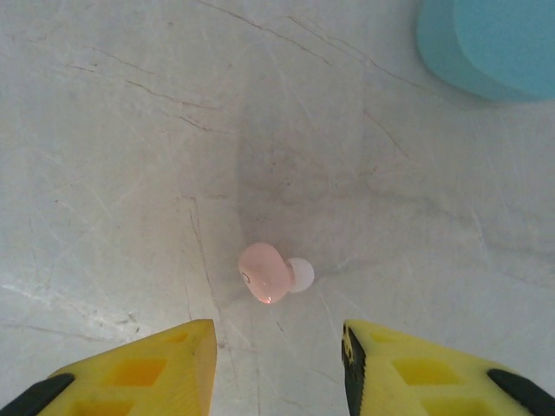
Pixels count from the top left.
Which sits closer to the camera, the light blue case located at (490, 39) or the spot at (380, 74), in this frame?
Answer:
light blue case located at (490, 39)
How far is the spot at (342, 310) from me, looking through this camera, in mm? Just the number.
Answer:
137
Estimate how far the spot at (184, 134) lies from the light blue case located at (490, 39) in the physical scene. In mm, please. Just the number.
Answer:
97
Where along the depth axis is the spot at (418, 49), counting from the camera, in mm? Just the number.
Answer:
120
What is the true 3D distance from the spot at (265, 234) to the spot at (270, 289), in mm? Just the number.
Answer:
20
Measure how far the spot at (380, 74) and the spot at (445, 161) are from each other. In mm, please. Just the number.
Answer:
43
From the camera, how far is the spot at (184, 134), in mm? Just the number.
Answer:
112
